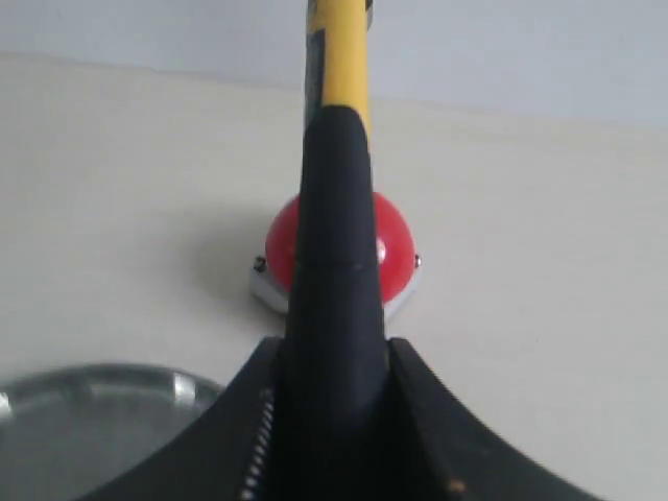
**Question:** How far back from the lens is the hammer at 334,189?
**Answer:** 11.6 centimetres from the camera.

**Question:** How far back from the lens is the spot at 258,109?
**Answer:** 46.0 centimetres from the camera.

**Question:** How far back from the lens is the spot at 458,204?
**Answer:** 40.8 centimetres from the camera.

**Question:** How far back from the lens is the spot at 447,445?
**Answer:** 7.4 centimetres from the camera.

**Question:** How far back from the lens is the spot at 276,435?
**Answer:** 9.2 centimetres from the camera.

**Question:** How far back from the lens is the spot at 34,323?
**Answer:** 31.6 centimetres from the camera.

